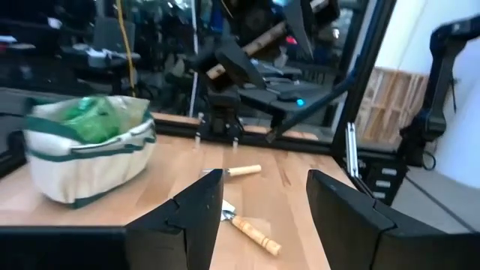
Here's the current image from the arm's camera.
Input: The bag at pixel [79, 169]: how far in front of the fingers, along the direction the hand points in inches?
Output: 9
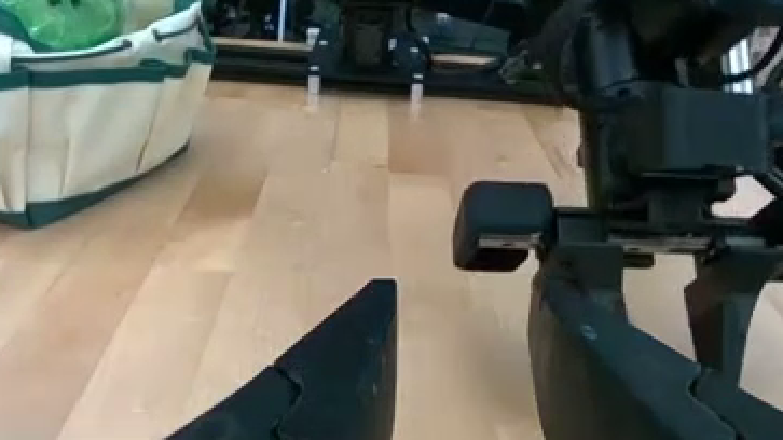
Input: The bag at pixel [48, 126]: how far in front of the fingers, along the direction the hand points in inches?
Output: 12
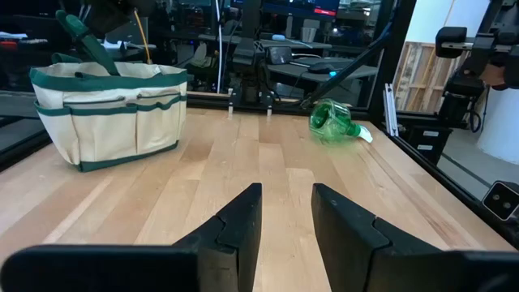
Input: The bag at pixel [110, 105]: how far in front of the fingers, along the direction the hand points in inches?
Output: 11
